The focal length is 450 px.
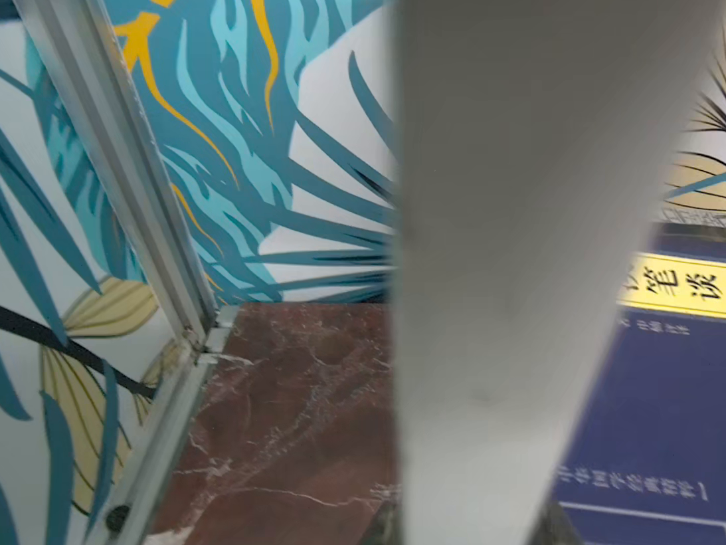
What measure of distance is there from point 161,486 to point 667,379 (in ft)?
1.141

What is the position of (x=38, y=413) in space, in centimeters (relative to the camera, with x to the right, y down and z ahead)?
(-20.0, 8.4, 34.6)

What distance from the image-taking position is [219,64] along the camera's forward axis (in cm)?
35.8

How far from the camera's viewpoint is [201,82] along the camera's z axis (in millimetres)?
369

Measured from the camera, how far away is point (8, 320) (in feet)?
1.060

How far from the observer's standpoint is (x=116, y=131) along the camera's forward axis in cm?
36.9

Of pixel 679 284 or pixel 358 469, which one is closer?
pixel 679 284

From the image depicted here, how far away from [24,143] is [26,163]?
0.44 inches

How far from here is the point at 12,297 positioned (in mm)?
325

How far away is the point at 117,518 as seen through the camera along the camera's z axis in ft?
1.308

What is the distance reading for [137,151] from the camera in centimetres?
38.2

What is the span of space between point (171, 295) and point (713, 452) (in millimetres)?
449

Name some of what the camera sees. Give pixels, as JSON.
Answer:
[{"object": "bookshelf", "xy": [521, 143]}]

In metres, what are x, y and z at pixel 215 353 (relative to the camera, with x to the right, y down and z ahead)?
(-0.130, 0.071, 0.465)

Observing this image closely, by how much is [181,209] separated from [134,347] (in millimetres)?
119

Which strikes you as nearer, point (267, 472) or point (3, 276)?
point (3, 276)

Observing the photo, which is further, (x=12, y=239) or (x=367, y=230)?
(x=367, y=230)

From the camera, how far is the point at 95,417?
15.70 inches
